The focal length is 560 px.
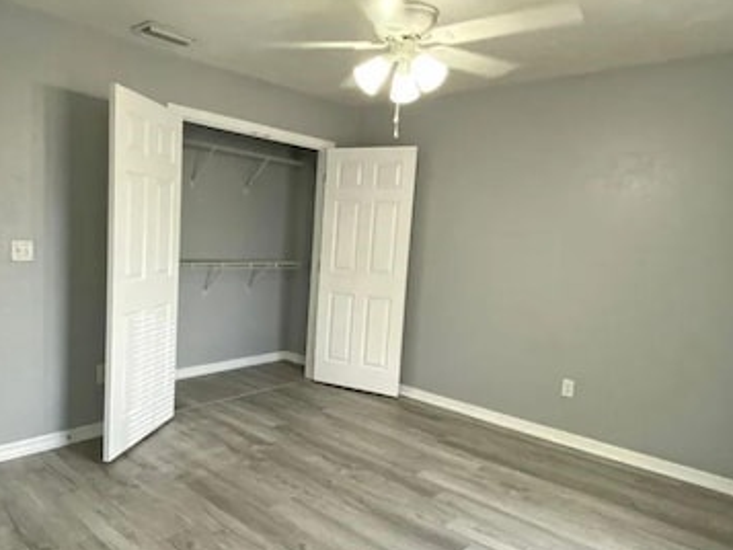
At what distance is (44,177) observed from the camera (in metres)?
2.93

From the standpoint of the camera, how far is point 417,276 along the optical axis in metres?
4.70

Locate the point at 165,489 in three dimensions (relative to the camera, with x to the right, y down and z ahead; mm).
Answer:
(-1033, 1097, 2726)

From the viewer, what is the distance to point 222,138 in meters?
4.88

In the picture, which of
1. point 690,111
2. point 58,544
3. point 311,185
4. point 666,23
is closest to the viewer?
point 58,544

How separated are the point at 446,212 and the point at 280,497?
2.62 meters

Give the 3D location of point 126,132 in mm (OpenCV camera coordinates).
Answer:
(-1299, -766, 2917)

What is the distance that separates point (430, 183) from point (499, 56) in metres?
1.24

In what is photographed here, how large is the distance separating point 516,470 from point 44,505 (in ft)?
8.55

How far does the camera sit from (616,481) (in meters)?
3.50

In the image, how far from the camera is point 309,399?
446 centimetres

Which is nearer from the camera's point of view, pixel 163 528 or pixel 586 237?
pixel 163 528

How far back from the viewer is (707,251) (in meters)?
3.56

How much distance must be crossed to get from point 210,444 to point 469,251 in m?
2.38

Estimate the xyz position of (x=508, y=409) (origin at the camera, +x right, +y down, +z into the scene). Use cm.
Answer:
(100, 98, 425)

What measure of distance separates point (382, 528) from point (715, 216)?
8.45 feet

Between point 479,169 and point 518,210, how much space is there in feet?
1.44

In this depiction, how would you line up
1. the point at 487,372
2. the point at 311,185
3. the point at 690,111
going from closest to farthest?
the point at 690,111 → the point at 487,372 → the point at 311,185

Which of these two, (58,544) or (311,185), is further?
(311,185)

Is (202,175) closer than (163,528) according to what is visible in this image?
No

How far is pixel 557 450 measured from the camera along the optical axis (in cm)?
389

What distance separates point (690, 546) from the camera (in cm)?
283

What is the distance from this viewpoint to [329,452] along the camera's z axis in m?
3.43
